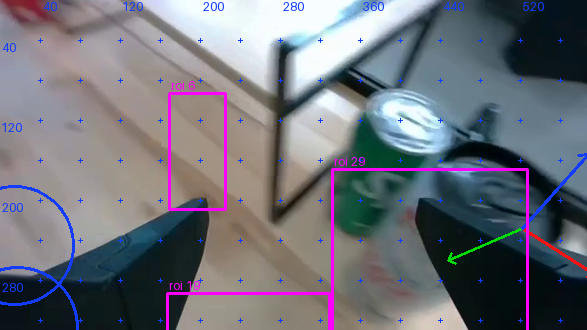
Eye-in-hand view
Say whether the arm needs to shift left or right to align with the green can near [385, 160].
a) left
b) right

b) right

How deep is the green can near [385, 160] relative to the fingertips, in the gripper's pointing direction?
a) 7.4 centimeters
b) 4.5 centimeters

a) 7.4 centimeters

